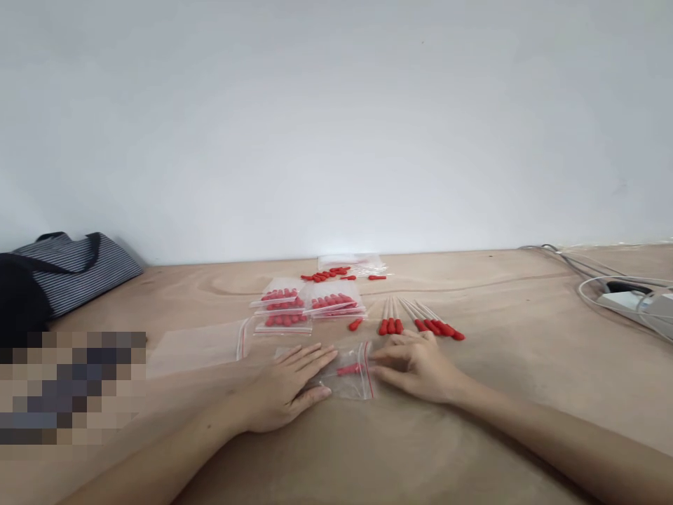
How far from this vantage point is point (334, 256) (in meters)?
0.66

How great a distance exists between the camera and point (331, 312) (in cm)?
41.2

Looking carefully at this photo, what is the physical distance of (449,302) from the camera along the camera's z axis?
1.475ft

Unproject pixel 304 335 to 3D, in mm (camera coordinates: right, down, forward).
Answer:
(-53, 186, 375)

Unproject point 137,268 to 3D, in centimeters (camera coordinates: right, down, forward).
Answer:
(-55.3, 5.9, 62.6)

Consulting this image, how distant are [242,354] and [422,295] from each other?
1.199ft

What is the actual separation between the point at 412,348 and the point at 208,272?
1.952ft

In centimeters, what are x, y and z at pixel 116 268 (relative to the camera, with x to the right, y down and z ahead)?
(-54.6, 5.2, 55.9)

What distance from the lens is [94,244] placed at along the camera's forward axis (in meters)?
0.53

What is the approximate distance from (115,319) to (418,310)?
0.58m

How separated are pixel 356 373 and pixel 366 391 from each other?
2.7 cm

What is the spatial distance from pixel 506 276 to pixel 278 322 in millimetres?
552

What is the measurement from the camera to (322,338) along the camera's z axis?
36.5 centimetres

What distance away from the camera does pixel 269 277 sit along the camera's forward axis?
57.1 centimetres

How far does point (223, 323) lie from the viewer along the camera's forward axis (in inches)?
16.12

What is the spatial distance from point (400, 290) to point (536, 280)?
339mm

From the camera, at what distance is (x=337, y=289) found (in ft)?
1.58

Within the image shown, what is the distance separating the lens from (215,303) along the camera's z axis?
470 mm
